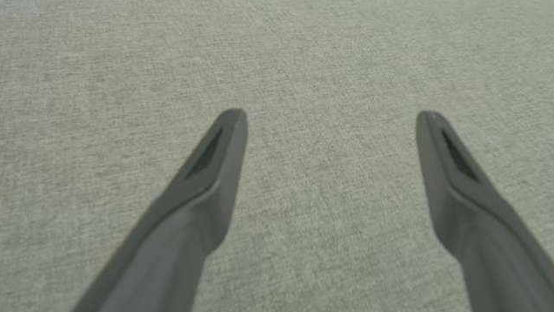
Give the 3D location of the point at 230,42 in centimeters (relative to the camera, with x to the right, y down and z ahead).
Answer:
(-2.4, -5.9, 22.0)

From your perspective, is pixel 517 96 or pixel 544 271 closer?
pixel 544 271

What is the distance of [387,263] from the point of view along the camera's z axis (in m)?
0.14

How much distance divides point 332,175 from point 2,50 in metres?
0.16

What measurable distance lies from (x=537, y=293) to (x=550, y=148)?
0.16 metres

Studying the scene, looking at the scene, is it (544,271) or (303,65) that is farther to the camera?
(303,65)

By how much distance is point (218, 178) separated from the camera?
85 millimetres

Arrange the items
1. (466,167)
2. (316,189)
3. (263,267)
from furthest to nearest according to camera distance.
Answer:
(316,189)
(263,267)
(466,167)

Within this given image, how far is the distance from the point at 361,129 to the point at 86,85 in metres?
0.12

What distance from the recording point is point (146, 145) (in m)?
0.16

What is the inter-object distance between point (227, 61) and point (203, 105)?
35mm

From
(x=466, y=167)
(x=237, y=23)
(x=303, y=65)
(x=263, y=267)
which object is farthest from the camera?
(x=237, y=23)

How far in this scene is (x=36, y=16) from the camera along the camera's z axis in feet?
0.72

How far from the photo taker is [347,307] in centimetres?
12.9

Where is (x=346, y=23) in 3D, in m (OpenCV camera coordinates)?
(0.043, -0.082, 0.252)

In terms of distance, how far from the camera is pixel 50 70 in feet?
0.61

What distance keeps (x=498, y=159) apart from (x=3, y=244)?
0.598ft

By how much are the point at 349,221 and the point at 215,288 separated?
49mm

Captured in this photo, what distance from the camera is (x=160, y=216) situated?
0.253 ft

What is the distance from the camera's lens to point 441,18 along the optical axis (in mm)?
278

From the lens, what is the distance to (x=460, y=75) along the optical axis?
0.737 ft

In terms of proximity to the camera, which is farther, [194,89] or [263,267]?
[194,89]

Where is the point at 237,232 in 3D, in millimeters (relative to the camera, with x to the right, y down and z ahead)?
(-12, 24, 141)
